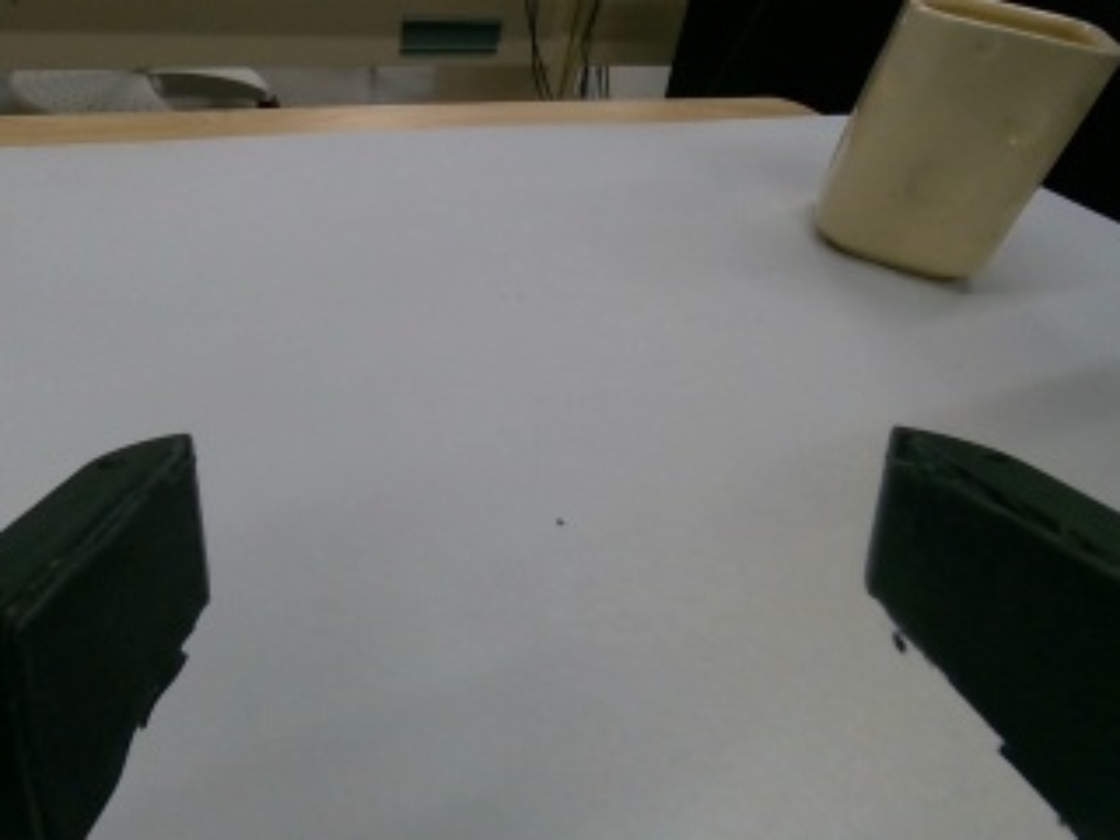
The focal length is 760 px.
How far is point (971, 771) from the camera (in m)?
0.176
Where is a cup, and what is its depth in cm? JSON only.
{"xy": [992, 71], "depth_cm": 31.2}
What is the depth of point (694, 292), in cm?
33.3
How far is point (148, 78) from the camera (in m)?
1.748
